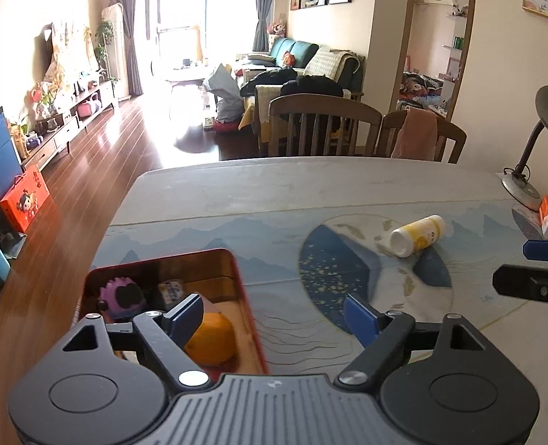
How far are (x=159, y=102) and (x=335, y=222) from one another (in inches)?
156.05

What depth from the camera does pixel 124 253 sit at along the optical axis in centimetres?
36.4

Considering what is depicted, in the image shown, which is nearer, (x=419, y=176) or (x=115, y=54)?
(x=419, y=176)

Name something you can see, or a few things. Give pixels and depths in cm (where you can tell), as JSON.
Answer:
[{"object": "red tin box", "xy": [244, 304], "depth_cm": 26.3}, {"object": "table", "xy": [313, 187], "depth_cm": 51.2}, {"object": "purple toy", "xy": [123, 296], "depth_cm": 25.0}, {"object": "orange ball", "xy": [213, 338], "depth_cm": 22.5}, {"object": "desk lamp", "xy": [520, 188]}]

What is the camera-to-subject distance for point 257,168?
555mm

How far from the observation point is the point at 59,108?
82.58 inches

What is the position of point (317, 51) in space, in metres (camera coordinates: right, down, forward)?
(0.434, -1.736, 2.347)

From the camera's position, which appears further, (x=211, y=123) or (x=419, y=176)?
(x=211, y=123)

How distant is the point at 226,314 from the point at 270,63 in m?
3.831

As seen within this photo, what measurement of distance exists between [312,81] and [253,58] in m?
2.318

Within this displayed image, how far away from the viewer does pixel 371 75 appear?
5.958 feet

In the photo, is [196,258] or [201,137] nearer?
[196,258]

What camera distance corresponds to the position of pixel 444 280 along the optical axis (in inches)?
13.74

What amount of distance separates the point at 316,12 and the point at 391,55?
1.398 meters

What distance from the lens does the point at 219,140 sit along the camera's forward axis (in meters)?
2.437

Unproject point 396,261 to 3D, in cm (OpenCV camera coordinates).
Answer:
(18.4, 5.8, 37.7)

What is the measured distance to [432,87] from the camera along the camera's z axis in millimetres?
2886

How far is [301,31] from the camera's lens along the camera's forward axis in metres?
3.040
